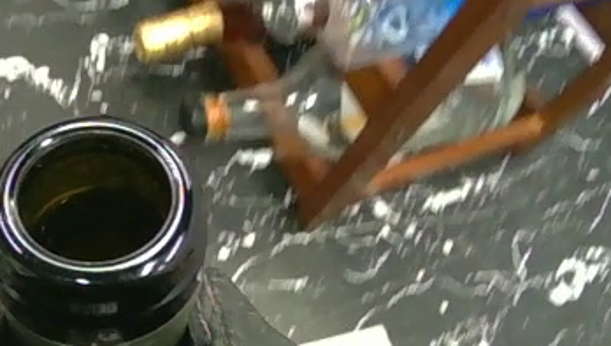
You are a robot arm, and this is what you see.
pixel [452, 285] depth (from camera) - 581mm.
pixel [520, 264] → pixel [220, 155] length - 241mm.
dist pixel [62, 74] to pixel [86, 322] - 490mm.
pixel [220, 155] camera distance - 563mm.
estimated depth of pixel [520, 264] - 613mm.
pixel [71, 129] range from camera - 95mm.
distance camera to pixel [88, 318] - 91mm.
